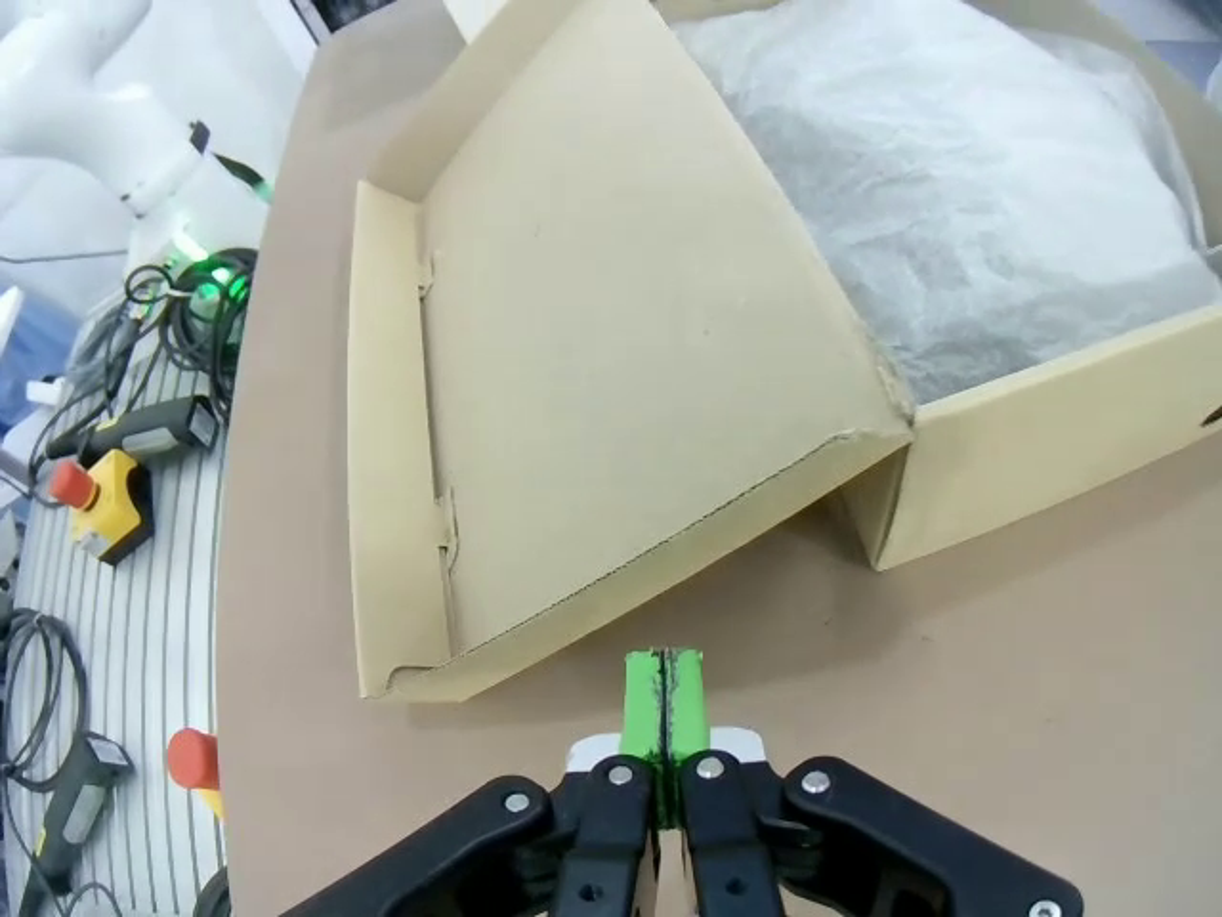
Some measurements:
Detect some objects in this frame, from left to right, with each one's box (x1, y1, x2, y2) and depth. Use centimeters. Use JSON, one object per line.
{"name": "red emergency stop button", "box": [50, 460, 99, 510], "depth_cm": 49.3}
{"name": "red emergency stop button", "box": [168, 728, 220, 789], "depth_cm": 33.2}
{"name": "open cardboard box", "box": [348, 0, 1222, 701], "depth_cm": 24.3}
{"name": "white plastic bag", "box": [676, 0, 1222, 403], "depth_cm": 21.6}

